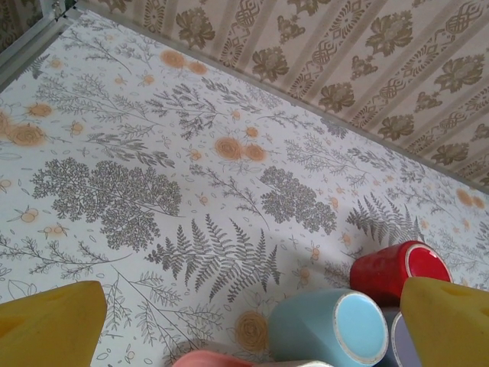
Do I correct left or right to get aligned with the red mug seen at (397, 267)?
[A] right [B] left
A

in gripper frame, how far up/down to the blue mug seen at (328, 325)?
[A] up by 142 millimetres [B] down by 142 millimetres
B

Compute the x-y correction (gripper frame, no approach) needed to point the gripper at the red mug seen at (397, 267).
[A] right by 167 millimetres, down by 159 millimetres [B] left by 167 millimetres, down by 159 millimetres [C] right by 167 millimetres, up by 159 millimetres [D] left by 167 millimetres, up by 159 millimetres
A

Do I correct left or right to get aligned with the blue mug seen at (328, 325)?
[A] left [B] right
B

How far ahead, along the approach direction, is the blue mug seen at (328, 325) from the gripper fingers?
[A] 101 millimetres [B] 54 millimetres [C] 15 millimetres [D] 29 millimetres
A

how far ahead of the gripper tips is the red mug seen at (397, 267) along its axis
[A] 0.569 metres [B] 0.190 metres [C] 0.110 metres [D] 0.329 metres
B

